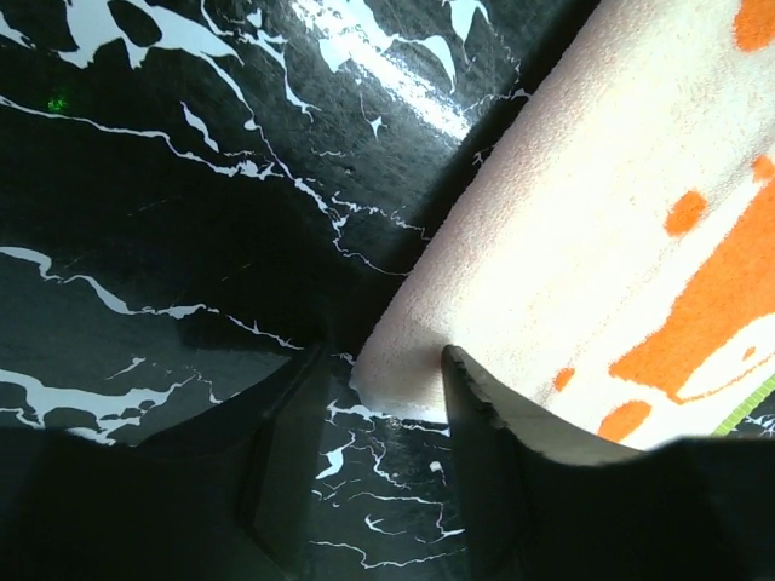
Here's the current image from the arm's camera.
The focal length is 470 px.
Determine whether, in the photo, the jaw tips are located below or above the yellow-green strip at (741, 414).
above
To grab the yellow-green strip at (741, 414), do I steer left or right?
right
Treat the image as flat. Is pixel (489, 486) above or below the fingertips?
below
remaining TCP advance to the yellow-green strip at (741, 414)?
3.8 cm
